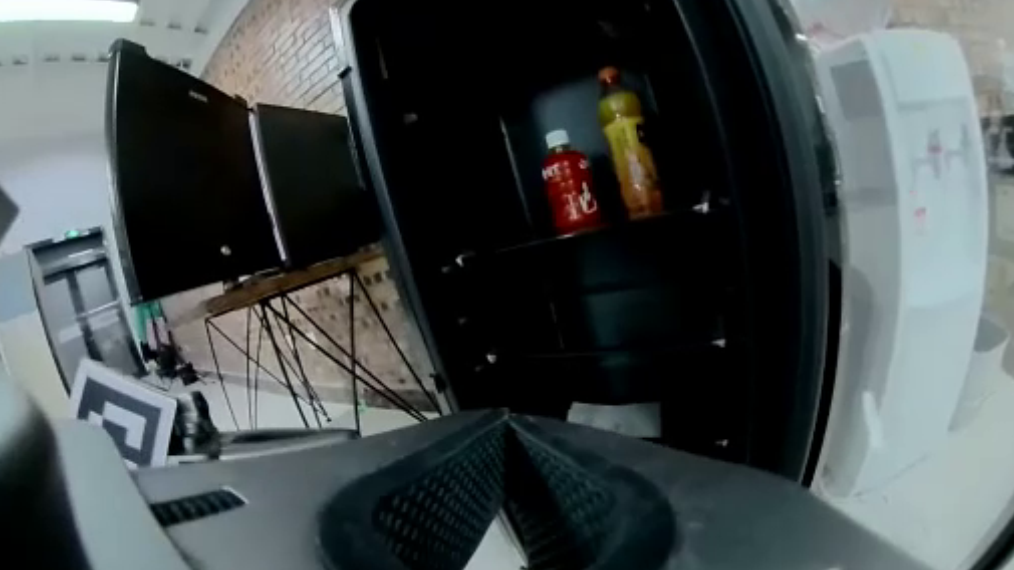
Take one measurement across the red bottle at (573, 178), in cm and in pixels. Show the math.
Real size: about 6.8 cm
Edge pixels: (544, 185), (591, 175)
Size in pixels = sqrt((591 - 544)^2 + (185 - 175)^2) = 48 px
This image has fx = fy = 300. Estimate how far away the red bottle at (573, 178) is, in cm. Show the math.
Depth = focal length * real size / size in pixels = 300 * 6.8 / 48 = 42.5 cm
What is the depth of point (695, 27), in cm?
16.2
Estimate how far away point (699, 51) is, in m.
0.167
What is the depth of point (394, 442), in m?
0.077
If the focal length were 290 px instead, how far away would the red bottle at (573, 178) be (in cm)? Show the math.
Depth = focal length * real size / size in pixels = 290 * 6.8 / 48 = 41.1 cm
